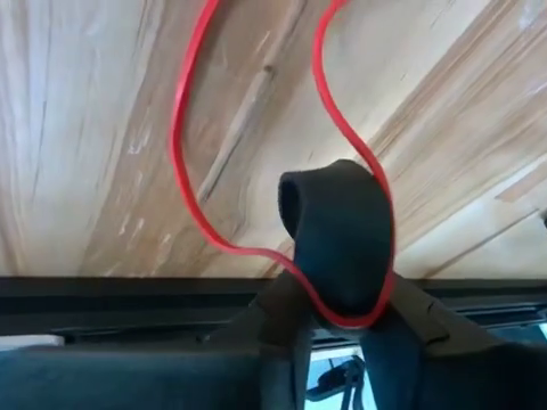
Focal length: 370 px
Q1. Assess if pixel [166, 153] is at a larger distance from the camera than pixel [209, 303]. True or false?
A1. False.

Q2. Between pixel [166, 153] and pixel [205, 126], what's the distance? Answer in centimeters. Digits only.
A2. 1.4

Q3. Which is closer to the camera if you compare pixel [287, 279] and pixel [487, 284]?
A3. pixel [287, 279]

